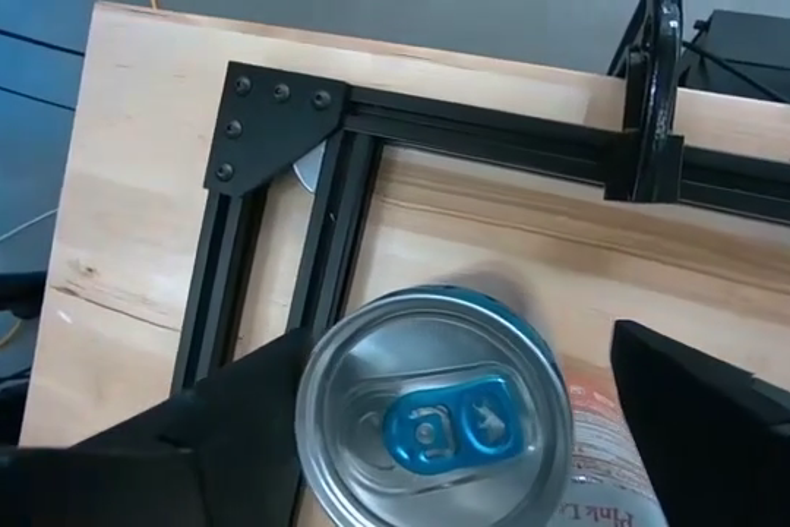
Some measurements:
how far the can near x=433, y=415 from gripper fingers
0.024 m

